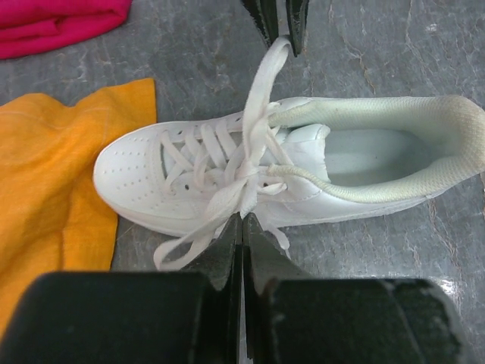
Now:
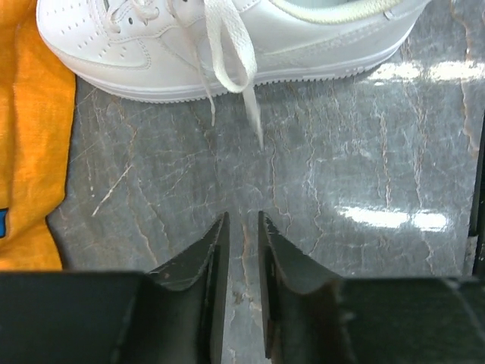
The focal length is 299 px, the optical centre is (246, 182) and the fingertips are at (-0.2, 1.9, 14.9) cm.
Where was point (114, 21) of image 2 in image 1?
[171, 186]
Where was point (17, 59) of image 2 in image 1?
[69, 207]
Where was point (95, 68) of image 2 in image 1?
[146, 217]
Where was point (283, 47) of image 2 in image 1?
[332, 216]
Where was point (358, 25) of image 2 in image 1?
[400, 201]
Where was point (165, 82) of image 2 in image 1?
[210, 229]
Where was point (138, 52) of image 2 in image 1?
[189, 209]
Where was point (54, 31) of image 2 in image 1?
[109, 187]
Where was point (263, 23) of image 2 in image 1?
[318, 206]
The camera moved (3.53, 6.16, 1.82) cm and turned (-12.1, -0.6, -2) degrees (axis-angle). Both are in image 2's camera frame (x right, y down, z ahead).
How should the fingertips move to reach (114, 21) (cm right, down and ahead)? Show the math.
In image 1: (171, 186)
Lens distortion: small
With the camera's turn undone = (171, 186) rotated by (12.1, 0.6, 2) degrees = (174, 120)
Disparity in y = 120 − 21 = 99 px
Pixels from centre = 120 − 182 = -62 px
Depth = (focal length × move down − pixels from centre × move ahead) ÷ disparity = (299 × 6.16 − (-62) × 1.82) ÷ 99 = (1841.84 − (-112.84)) ÷ 99 = 1954.68 ÷ 99 = 19.7 cm
Right of the camera ≈ -8.9 cm
Down from the camera ≈ -10.8 cm
Offset = (right, down, depth) − fingertips = (-8.9, -10.8, 19.7) − (-0.2, 1.9, 14.9) = (-8.7, -12.7, 4.8) cm
Between the fingers? no
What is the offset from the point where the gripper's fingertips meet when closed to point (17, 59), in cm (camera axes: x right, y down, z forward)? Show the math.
In image 1: (69, 207)
Lens distortion: small
With the camera's turn undone = (69, 207) rotated by (12.1, 0.6, 2) degrees = (72, 137)
Disparity in y = 137 − 59 = 78 px
Pixels from centre = 137 − 182 = -45 px
Depth = (focal length × move down − pixels from centre × move ahead) ÷ disparity = (299 × 6.16 − (-45) × 1.82) ÷ 78 = (1841.84 − (-81.9)) ÷ 78 = 1923.74 ÷ 78 = 24.7 cm
Right of the camera ≈ -19.3 cm
Down from the camera ≈ -10.3 cm
Offset = (right, down, depth) − fingertips = (-19.3, -10.3, 24.7) − (-0.2, 1.9, 14.9) = (-19.1, -12.2, 9.8) cm
Between the fingers? no
